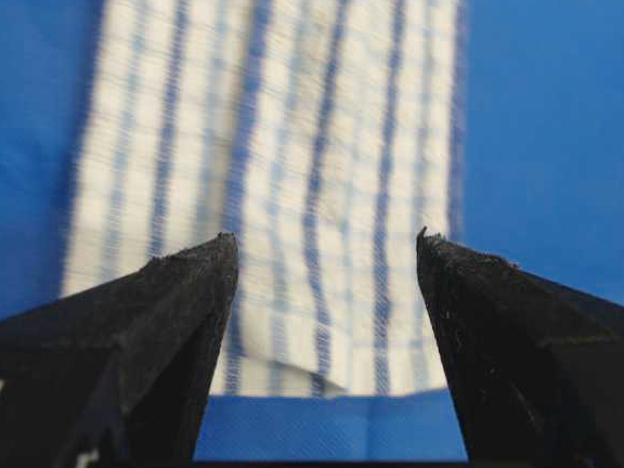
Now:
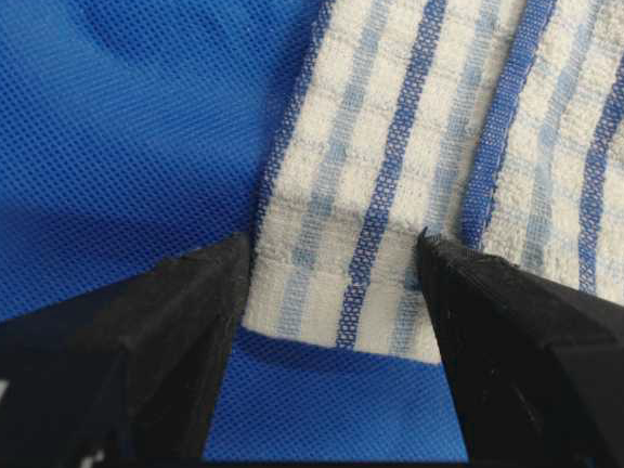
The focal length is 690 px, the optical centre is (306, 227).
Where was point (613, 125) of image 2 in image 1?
[315, 194]
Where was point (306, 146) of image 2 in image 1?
[87, 237]
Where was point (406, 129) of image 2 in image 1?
[163, 216]
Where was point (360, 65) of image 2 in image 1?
[122, 176]
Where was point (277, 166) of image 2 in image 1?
[66, 254]
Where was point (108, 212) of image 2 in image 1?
out of view
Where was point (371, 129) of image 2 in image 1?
[135, 220]
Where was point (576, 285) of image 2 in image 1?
[306, 310]
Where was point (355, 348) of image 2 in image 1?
hidden
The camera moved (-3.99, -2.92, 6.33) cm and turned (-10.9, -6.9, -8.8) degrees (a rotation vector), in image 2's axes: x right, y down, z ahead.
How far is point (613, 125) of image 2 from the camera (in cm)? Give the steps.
Same point in image 1: (315, 194)
Lens distortion: small
Without the rotation = (315, 194) rotated by (10.9, 6.9, 8.8) degrees = (415, 67)
Parallax in x = 415 - 613 = -198 px
Pixels from centre = 415 - 306 = 109 px
Depth = (focal length * move right - pixels from centre * move ahead) / parallax = (690 * (-3.99) - 109 * 6.33) / (-198) = (-2753.1 - 689.97) / (-198) = -3443.07 / (-198) = 17.4 cm
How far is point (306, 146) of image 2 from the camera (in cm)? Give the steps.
Same point in image 1: (87, 237)
Lens distortion: small
Without the rotation = (87, 237) rotated by (10.9, 6.9, 8.8) degrees = (183, 79)
Parallax in x = 183 - 306 = -123 px
Pixels from centre = 183 - 306 = -123 px
Depth = (focal length * move right - pixels from centre * move ahead) / parallax = (690 * (-3.99) - (-123) * 6.33) / (-123) = (-2753.1 - (-778.59)) / (-123) = -1974.51 / (-123) = 16.1 cm
